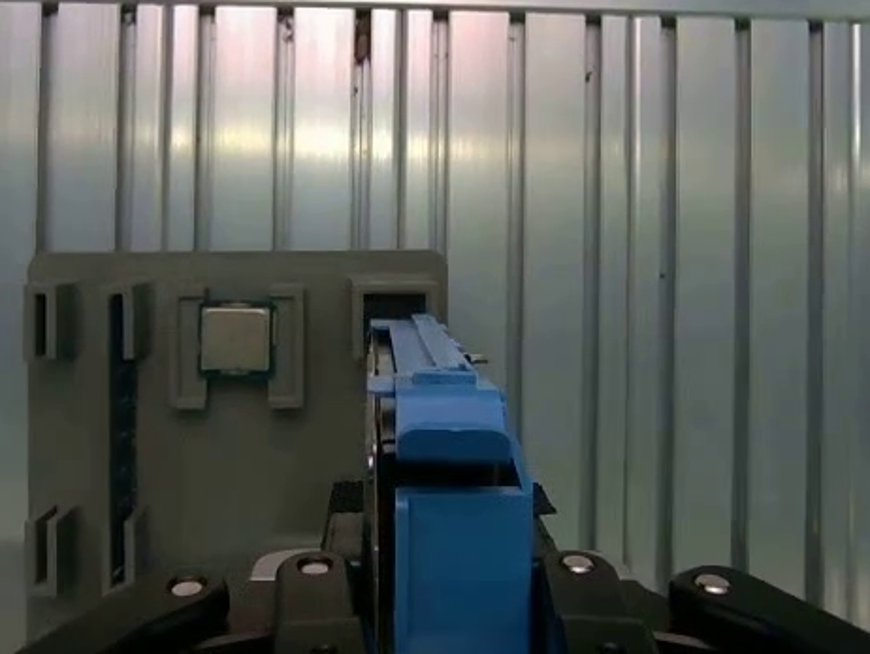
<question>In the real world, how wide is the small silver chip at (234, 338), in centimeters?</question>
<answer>about 3.3 cm</answer>
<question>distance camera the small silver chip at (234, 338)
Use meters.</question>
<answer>about 0.358 m</answer>
